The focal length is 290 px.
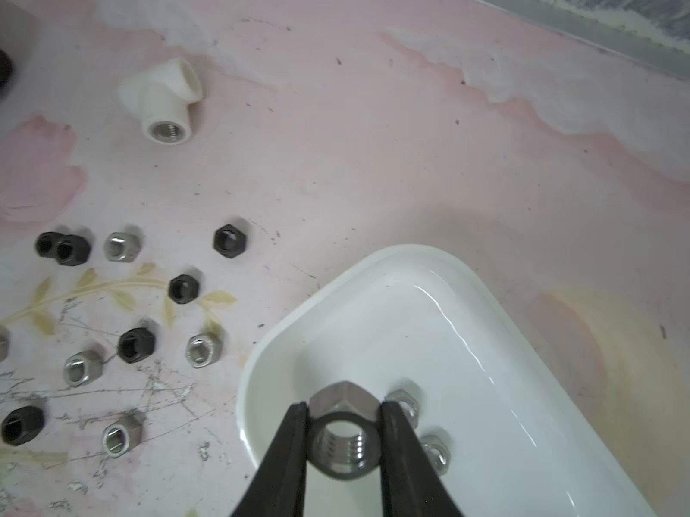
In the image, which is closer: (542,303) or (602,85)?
(542,303)

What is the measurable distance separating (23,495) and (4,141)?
314mm

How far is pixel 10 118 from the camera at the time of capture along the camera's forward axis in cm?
29.7

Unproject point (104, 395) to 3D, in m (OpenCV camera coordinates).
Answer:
(-0.205, 0.109, 0.244)

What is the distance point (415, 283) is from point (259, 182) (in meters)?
0.160

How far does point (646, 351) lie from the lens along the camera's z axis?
0.215 m

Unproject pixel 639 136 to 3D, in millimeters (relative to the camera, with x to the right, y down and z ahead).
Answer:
(241, -93, 239)

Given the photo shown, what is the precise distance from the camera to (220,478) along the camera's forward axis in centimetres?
22.7

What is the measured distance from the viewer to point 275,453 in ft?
0.236

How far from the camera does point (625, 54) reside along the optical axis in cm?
25.2

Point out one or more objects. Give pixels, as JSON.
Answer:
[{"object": "silver nut", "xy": [343, 436]}]

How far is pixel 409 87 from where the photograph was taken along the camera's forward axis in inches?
10.37

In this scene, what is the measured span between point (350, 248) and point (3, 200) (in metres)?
0.351

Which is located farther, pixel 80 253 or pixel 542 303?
pixel 80 253

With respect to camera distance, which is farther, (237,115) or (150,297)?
(237,115)

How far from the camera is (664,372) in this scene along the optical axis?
0.212 metres

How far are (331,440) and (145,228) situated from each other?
0.265m

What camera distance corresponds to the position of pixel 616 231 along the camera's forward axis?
230mm
